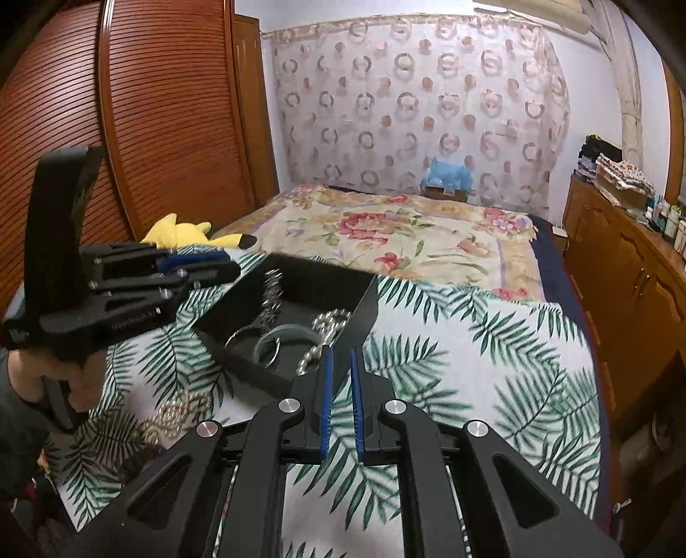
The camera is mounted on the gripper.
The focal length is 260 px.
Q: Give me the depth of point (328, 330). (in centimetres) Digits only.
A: 24.6
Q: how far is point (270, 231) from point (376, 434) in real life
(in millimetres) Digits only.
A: 1094
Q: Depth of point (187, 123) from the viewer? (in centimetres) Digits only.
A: 84.1
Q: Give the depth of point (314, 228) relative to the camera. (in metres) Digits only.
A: 1.135
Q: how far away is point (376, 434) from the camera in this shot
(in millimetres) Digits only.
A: 71
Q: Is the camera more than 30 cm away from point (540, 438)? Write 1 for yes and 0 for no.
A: 0
